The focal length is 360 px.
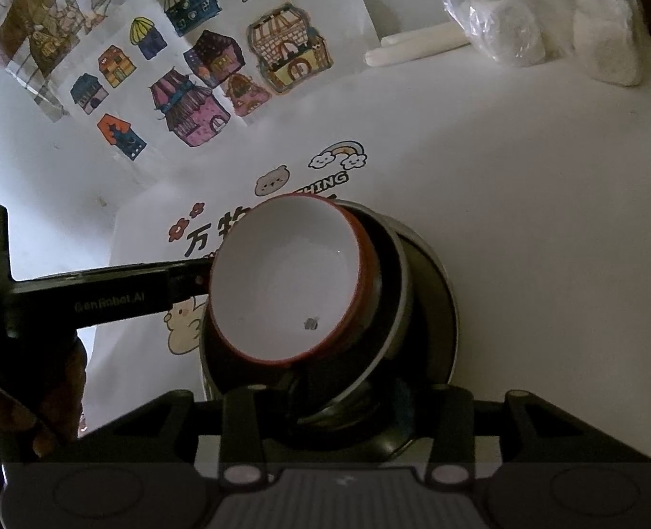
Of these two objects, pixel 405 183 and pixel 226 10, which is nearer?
pixel 405 183

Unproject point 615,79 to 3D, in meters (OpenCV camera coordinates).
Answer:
(0.253, -0.172, 0.203)

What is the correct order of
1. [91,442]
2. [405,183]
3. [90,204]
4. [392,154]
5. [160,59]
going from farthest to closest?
[90,204] → [160,59] → [392,154] → [405,183] → [91,442]

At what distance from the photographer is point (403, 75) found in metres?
0.335

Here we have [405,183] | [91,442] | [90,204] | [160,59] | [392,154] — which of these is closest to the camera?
[91,442]

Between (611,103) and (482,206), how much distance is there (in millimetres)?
171

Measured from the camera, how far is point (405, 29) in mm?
336

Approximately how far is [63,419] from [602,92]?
45.7 cm

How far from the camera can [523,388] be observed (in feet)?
0.517

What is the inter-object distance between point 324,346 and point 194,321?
0.191m

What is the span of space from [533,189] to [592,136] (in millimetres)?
80

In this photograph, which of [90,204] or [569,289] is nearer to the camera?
[569,289]

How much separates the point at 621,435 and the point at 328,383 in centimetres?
15.6

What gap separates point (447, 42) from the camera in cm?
32.0

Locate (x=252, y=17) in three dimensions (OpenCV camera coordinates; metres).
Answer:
(-0.082, -0.267, 0.310)

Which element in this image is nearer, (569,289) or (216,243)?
(569,289)

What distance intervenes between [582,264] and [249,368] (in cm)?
19.5

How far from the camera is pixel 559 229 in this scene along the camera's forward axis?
0.189 m

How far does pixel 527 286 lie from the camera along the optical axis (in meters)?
0.182

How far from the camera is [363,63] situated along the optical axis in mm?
364

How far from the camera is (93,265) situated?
0.577 m

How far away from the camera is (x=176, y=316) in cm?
30.5

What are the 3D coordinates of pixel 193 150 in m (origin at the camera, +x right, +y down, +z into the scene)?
(-0.179, -0.154, 0.438)
